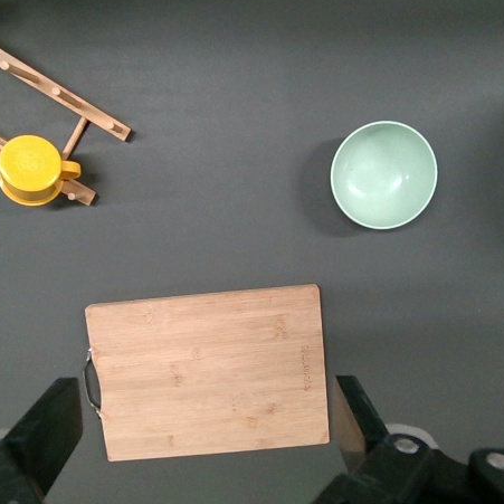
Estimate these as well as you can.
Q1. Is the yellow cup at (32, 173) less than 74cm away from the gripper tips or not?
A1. yes

